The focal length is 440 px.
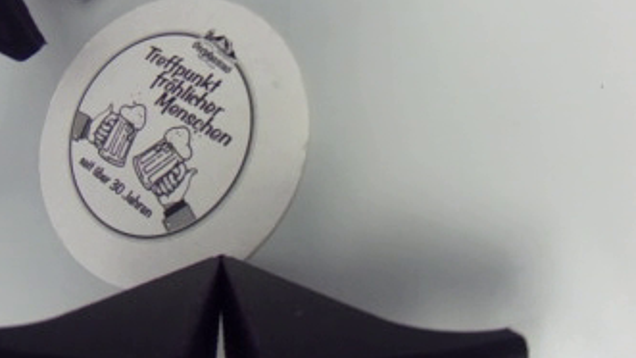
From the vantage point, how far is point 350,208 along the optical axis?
0.12 m

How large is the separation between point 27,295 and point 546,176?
0.17m

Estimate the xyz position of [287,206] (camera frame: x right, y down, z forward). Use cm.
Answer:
(-0.8, 0.8, 12.0)

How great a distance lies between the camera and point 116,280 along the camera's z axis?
0.411 feet

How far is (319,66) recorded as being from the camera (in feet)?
0.41

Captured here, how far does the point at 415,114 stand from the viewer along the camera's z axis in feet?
0.39

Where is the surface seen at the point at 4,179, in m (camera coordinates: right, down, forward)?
(-0.123, 0.002, 0.142)

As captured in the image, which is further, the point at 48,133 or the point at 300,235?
the point at 48,133

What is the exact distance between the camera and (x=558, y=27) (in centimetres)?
11.4

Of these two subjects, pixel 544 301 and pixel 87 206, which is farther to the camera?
pixel 87 206

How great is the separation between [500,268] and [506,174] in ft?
0.08

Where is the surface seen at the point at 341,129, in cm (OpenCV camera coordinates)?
(0.7, -1.3, 12.2)

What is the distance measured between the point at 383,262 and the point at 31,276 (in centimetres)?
12.2

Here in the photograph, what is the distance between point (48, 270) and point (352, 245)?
4.14 inches

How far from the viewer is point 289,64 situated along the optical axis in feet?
0.42

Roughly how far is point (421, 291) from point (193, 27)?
0.11 metres

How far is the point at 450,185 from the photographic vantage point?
11.4 cm

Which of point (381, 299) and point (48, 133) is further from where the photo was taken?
point (48, 133)

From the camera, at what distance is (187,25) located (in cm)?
13.7

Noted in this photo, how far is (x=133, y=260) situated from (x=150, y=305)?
0.05 metres

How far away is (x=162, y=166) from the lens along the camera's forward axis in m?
0.13
